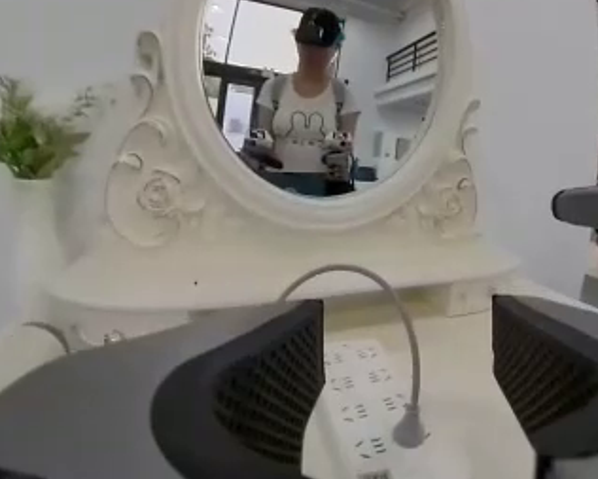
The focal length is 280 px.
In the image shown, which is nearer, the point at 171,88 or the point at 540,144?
the point at 171,88

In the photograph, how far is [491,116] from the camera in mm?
494

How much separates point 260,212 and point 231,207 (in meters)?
0.04

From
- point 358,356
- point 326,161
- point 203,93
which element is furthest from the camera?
point 326,161

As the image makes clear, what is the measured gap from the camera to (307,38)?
0.43m

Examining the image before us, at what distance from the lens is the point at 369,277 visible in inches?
17.14

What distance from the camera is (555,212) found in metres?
0.15

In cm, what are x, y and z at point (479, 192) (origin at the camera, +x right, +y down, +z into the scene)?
(39.5, -9.0, 54.3)

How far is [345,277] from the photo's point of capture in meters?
0.44

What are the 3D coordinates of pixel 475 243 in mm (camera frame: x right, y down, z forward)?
(377, 27, 553)

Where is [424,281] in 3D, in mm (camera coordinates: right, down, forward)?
(187, 72, 422)

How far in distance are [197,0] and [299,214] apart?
0.37 meters

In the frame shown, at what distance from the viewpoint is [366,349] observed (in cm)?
36.9

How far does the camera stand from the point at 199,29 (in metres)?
0.38

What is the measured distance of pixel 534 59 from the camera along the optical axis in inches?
18.54

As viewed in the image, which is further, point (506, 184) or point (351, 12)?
point (506, 184)

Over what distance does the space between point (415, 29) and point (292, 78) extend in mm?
282

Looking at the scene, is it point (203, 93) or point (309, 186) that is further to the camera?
point (309, 186)

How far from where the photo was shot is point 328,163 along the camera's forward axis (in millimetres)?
499

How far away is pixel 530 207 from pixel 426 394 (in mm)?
609

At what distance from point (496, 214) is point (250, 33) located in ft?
2.17

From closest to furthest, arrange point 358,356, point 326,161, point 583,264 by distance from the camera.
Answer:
point 358,356
point 326,161
point 583,264

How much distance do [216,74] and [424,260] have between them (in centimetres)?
47.9
